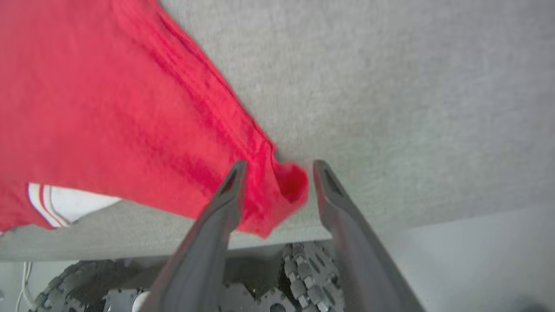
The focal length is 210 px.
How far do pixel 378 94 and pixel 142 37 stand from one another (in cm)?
13.1

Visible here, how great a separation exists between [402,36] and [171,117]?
132mm

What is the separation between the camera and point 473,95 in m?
0.106

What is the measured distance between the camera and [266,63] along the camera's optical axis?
0.116 meters

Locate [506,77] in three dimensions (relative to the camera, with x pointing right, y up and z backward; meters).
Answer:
(0.119, 0.039, -0.102)

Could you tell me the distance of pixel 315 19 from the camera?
0.109 metres

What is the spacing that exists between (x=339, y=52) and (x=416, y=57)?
3.8cm

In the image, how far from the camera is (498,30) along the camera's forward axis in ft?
0.320

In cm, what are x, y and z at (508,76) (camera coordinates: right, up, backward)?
(12.0, 3.9, -10.2)

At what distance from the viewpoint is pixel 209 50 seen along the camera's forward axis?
11.5 cm

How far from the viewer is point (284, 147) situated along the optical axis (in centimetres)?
12.7

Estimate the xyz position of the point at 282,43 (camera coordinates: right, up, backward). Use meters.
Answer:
(0.003, 0.059, -0.113)

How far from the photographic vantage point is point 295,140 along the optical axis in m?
0.126

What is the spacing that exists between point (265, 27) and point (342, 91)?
5.4 centimetres

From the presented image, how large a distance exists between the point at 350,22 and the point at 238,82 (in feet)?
0.219

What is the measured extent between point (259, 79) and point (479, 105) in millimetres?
118

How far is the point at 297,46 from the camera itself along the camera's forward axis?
0.112 metres

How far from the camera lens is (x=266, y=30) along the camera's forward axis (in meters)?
0.114
